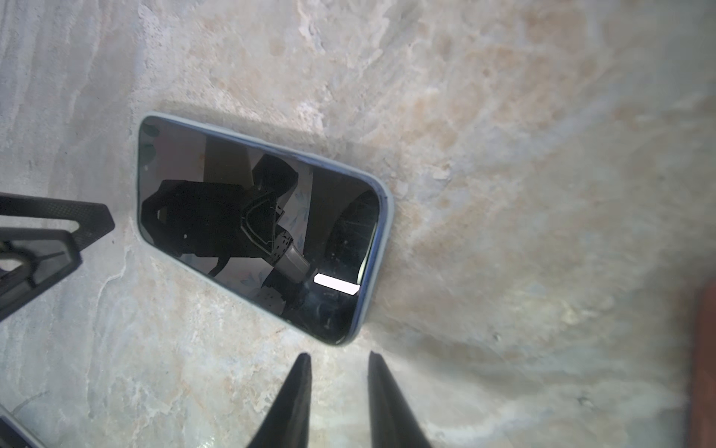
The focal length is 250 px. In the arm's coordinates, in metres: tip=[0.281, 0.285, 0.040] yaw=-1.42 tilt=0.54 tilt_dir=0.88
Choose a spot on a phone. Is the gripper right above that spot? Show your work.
Phone: pixel (274, 220)
Where the gripper would land: (354, 339)
Error right in the image ~ -0.035 m
Error up in the image ~ 0.051 m
Image right, in the arm's axes = (cos(yaw), sin(yaw)) = (cos(-1.42), sin(-1.42)) = (0.150, -0.989)
Image up, in the arm's axes = (-sin(yaw), cos(yaw)) = (0.989, 0.150)
Move = error right * image right + error up * image up = -0.035 * (0.150, -0.989) + 0.051 * (0.989, 0.150) = (0.045, 0.042) m
Target = tip + move = (0.281, 0.285) + (0.045, 0.042) = (0.326, 0.327) m
Distance to move = sqrt(0.045**2 + 0.042**2) = 0.062 m
Lined up (within 0.02 m)? 0.062 >= 0.02, so no
